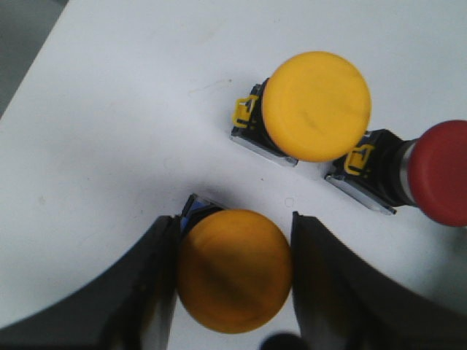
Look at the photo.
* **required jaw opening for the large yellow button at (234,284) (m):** 0.035
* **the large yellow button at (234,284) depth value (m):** 0.106
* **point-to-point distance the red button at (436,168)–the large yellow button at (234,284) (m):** 0.080
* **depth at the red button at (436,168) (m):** 0.125
